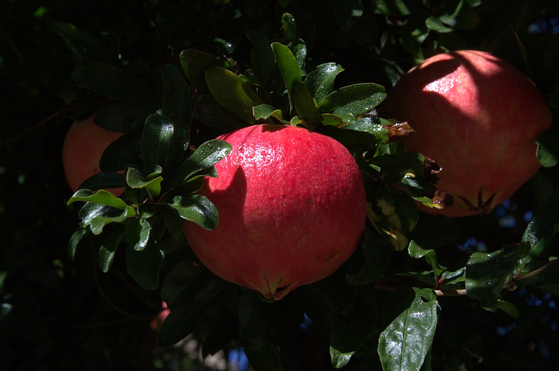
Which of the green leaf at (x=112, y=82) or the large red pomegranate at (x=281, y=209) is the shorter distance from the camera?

The large red pomegranate, it seems.

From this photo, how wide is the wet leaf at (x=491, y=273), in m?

About 0.021 m.

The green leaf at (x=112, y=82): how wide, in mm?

That'd be about 18 mm.

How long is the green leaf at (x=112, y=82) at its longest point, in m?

around 0.050 m

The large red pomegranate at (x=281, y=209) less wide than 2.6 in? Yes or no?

No

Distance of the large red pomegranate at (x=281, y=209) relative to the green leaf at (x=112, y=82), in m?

~0.152 m

